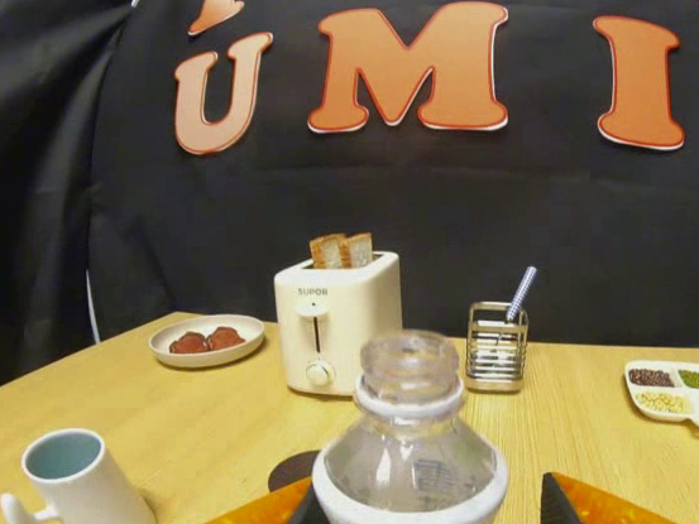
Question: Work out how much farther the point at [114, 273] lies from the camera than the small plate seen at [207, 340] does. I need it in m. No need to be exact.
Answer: 0.40m

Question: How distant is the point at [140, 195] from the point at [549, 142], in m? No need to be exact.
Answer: 0.89m

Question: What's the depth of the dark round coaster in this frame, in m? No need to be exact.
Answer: 0.31m

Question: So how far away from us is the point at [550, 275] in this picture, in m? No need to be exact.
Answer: 0.58m

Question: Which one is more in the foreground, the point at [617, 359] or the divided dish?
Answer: the divided dish

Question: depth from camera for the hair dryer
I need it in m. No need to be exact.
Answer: not found

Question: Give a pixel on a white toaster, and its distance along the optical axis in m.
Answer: [331, 322], 0.43m

